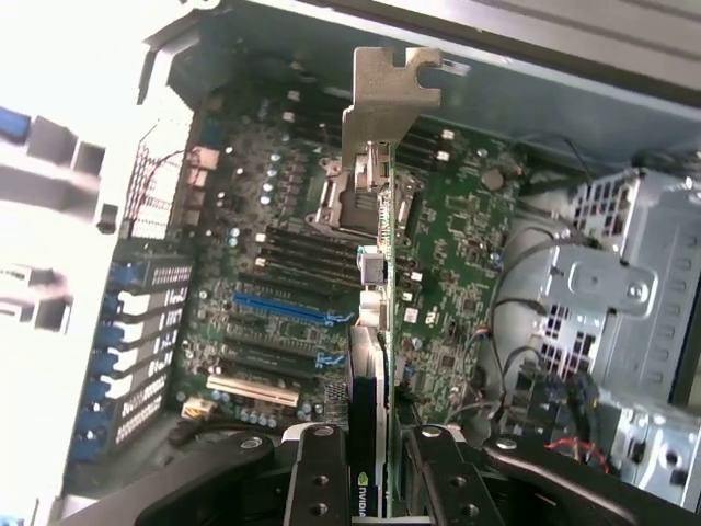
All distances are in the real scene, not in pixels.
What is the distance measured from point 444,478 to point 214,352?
1.189ft

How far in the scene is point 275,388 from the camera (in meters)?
0.409

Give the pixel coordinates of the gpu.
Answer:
(378, 275)

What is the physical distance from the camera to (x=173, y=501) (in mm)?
77

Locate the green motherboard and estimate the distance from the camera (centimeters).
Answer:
(460, 252), 41.8 centimeters

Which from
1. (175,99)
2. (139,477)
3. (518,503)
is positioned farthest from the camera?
(175,99)

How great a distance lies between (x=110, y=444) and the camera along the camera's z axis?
0.307m

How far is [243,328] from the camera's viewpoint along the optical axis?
41.1cm

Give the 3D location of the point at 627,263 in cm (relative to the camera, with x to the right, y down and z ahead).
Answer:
(22.3, -0.4, 34.3)

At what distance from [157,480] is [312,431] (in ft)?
0.120

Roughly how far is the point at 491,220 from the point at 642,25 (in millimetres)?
255

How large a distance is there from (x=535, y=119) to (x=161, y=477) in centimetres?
36.7

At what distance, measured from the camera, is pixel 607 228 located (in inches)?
14.54

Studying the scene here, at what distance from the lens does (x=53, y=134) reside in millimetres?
401

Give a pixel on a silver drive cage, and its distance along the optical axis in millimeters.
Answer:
(619,285), 341 millimeters

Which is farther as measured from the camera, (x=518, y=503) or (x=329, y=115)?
(x=329, y=115)

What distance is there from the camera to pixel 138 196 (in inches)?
11.28

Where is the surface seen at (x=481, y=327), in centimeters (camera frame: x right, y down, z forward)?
(12.9, 5.8, 42.0)

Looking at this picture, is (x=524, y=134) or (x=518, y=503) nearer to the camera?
(x=518, y=503)

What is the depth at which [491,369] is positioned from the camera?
42.9 cm
